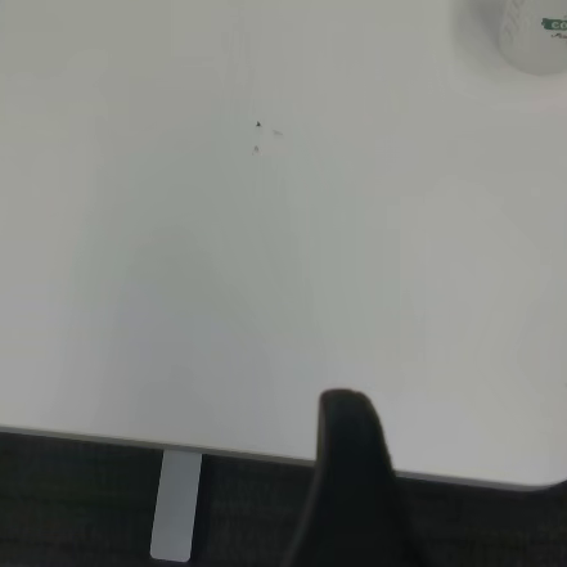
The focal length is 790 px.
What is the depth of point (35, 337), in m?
0.522
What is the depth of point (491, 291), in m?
0.522
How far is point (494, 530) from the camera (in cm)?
124.0
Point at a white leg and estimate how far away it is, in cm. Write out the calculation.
Position in the image: (172, 535)
Edge pixels: (158, 504), (195, 508)
Size in pixels = sqrt((195 - 158)**2 + (508 - 504)**2) = 37 px
Real size ~ 6.1 cm
Depth = focal length * real size / size in pixels = 790 * 6.1 / 37 = 130.2 cm
